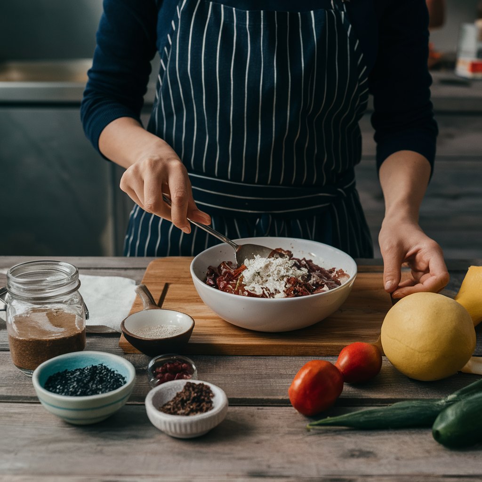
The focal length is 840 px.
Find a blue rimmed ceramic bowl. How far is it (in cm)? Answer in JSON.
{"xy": [84, 403], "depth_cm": 91.4}
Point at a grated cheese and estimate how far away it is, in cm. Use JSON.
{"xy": [270, 275], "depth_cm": 115.4}
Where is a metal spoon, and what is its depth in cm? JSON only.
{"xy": [237, 248], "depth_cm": 128.0}
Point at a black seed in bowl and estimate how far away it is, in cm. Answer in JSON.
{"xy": [84, 381], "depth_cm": 94.9}
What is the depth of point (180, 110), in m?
1.40
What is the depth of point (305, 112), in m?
1.38
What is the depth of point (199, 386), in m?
0.96
